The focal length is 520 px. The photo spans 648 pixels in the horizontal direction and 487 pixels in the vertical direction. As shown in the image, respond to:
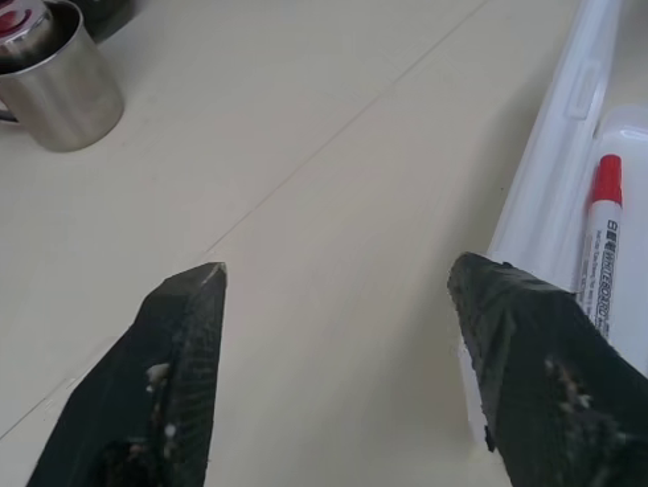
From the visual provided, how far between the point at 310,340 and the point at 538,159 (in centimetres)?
14.1

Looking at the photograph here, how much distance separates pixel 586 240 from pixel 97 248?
26.8 cm

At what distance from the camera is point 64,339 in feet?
0.92

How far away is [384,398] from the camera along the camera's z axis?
238 millimetres

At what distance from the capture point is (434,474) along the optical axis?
0.22m

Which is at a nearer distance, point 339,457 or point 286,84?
point 339,457

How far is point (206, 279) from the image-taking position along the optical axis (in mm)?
88

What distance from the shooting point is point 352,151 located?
1.055 ft

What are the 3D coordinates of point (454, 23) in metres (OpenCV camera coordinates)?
(0.093, -0.158, 0.374)

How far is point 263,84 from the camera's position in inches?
14.61

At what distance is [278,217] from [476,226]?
109mm

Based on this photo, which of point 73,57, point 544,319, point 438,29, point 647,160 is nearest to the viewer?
point 544,319

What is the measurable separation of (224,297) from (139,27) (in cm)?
42.2

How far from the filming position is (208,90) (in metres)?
0.38

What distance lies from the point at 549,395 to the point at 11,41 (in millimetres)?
350

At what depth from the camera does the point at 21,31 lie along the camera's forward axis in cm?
30.6

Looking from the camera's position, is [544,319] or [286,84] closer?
[544,319]

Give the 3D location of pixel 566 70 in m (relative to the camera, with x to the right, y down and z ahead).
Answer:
(0.082, -0.059, 0.179)

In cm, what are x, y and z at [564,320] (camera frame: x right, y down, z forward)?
(3.3, 1.1, 7.5)

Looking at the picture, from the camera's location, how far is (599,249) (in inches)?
9.76

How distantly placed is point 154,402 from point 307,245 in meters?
0.23

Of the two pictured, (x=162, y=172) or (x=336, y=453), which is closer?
(x=336, y=453)

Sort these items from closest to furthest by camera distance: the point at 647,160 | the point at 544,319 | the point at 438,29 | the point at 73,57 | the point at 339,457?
1. the point at 544,319
2. the point at 339,457
3. the point at 647,160
4. the point at 73,57
5. the point at 438,29
